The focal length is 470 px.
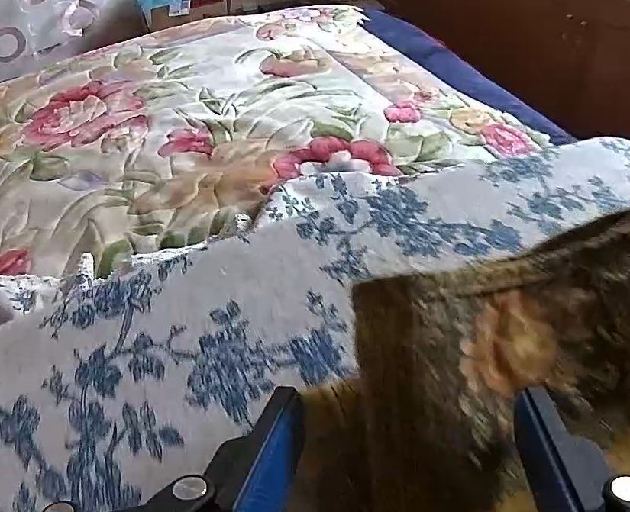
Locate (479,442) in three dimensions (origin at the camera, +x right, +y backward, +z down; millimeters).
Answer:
(41, -109, 48)

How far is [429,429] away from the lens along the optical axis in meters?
0.111

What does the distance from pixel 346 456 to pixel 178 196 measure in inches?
20.82

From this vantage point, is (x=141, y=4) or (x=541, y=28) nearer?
(x=541, y=28)

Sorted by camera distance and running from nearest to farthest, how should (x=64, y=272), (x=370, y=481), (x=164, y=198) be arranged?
(x=370, y=481)
(x=64, y=272)
(x=164, y=198)

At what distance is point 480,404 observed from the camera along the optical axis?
113mm

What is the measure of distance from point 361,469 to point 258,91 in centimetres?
77.0

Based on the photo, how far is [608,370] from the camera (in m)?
0.123

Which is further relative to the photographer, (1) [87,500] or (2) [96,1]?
(2) [96,1]

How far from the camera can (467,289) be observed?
0.409 ft

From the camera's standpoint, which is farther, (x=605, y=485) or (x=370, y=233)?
(x=370, y=233)

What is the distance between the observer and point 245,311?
0.173 m

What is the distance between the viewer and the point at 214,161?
25.62 inches

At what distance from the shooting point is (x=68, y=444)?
13.7 centimetres

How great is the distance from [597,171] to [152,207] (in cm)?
50.9

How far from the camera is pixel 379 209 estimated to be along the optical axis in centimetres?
21.2

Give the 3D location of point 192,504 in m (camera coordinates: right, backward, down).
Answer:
(-0.023, -0.073, 0.042)

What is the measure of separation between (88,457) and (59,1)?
171.4 centimetres

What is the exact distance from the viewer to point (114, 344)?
0.164 m

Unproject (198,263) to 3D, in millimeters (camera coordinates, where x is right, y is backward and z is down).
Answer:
(-48, -189, 3)

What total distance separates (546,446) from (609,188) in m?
0.211

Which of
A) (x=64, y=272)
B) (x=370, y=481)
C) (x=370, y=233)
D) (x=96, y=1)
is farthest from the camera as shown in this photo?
(x=96, y=1)

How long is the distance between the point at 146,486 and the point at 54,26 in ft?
5.707
